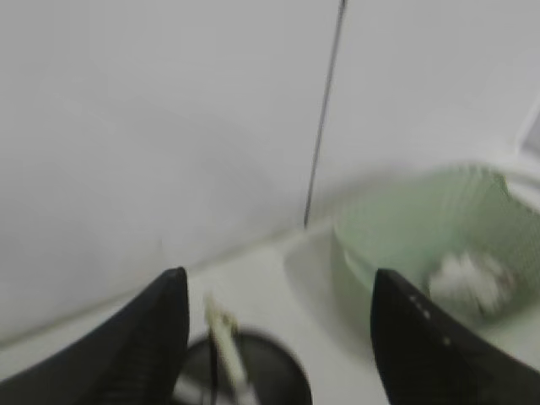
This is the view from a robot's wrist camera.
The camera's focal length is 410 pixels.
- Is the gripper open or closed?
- The gripper is open, with its two dark fingers apart.
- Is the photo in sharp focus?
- No, the whole photo is blurry.
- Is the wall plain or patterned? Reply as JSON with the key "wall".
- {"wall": "plain"}
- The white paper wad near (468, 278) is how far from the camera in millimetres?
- 383 millimetres.
